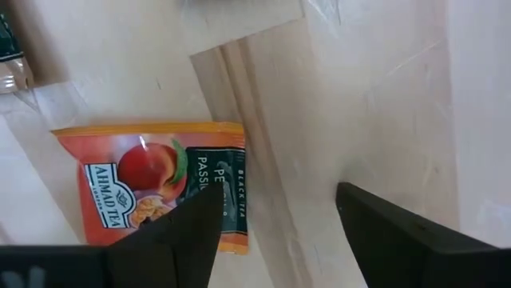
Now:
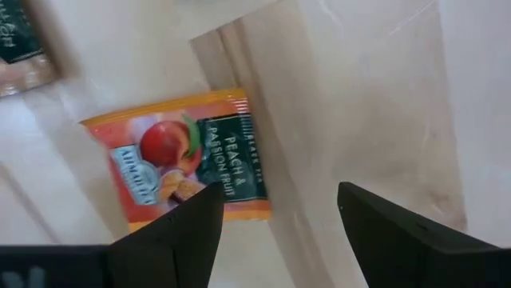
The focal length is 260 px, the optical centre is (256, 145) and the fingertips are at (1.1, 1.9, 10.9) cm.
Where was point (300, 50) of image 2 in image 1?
[307, 77]
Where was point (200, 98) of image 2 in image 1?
[193, 125]
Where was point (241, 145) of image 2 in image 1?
[229, 178]
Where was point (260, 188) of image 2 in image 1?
[241, 222]
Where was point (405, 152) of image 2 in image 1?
[406, 186]
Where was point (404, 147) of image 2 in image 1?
[405, 181]
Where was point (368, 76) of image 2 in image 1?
[374, 108]
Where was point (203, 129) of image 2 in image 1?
[191, 157]
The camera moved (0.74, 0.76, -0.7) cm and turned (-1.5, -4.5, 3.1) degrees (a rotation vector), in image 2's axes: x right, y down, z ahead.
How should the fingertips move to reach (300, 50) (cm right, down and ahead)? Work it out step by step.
Same point in image 1: (307, 77)
Lens distortion: small
Corrected for the turn = (307, 77) rotated by (1.5, 4.5, -3.1) degrees = (325, 65)
Parallax in x = 325 - 300 = 25 px
Pixels from centre = 325 - 256 = 69 px
Depth = (focal length * move right - pixels from centre * move ahead) / parallax = (260 * 0.74 - 69 * (-0.7)) / 25 = (192.4 - (-48.3)) / 25 = 240.7 / 25 = 9.6 cm
Right of the camera = (x - centre x) * depth / focal length = (300 - 256) * 9.6 / 260 = 1.6 cm
Down from the camera = (y - centre y) * depth / focal length = (50 - 145) * 9.6 / 260 = -3.5 cm
From the fingertips = (right, down, depth) - fingertips = (1.6, -3.5, 9.6) - (1.1, 1.9, 10.9) = (0.5, -5.4, -1.3) cm
Would the fingertips close on that exact spot? no
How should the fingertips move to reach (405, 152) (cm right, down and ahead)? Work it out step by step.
Same point in image 1: (406, 186)
Lens distortion: small
Corrected for the turn = (406, 186) rotated by (1.5, 4.5, -3.1) degrees = (436, 172)
Parallax in x = 436 - 405 = 31 px
Pixels from centre = 436 - 256 = 180 px
Depth = (focal length * move right - pixels from centre * move ahead) / parallax = (260 * 0.74 - 180 * (-0.7)) / 31 = (192.4 - (-126)) / 31 = 318.4 / 31 = 10.3 cm
Right of the camera = (x - centre x) * depth / focal length = (405 - 256) * 10.3 / 260 = 5.9 cm
Down from the camera = (y - centre y) * depth / focal length = (152 - 145) * 10.3 / 260 = 0.3 cm
From the fingertips = (right, down, depth) - fingertips = (5.9, 0.3, 10.3) - (1.1, 1.9, 10.9) = (4.8, -1.6, -0.6) cm
Would the fingertips close on that exact spot? maybe
